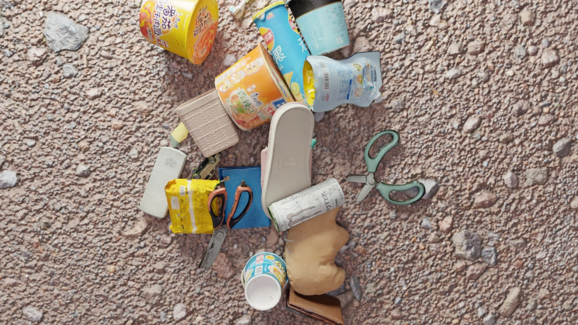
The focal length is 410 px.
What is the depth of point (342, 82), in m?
0.80
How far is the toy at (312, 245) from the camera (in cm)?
85.7
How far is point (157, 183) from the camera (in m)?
0.87
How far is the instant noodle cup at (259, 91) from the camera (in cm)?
80.8
